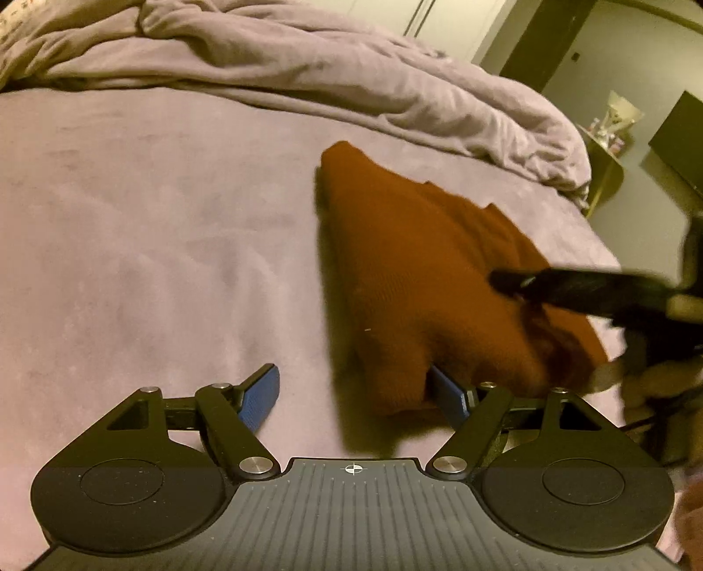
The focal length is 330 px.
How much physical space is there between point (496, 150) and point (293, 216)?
0.476 metres

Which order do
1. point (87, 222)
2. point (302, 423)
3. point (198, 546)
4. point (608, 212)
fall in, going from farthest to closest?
point (608, 212), point (87, 222), point (302, 423), point (198, 546)

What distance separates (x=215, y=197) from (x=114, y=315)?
13.2cm

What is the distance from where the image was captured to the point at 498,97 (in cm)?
57.8

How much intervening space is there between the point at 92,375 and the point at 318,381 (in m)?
0.127

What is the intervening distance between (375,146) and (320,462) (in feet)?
1.387

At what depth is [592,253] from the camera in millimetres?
486

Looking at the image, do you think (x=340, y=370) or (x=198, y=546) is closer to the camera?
(x=198, y=546)

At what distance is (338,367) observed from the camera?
0.184m

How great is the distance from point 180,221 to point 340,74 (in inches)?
13.82

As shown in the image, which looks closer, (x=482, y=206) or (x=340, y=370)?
(x=340, y=370)

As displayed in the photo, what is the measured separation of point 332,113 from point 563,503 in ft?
1.623

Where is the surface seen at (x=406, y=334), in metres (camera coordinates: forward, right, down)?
(0.145, 0.024, 0.020)

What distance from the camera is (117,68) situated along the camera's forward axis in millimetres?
312

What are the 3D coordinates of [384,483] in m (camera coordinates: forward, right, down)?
(0.057, 0.006, 0.038)

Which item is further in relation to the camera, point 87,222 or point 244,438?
point 87,222

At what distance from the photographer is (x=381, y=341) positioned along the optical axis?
145 millimetres

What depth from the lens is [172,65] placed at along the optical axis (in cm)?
34.5

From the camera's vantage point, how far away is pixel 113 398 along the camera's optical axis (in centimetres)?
12.7

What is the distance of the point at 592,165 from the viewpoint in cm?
166.1

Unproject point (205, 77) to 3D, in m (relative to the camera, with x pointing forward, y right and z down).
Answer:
(0.367, -0.215, -0.308)

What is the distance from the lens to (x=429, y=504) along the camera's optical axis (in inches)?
1.97

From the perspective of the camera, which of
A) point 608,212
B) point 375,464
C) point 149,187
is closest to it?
point 375,464
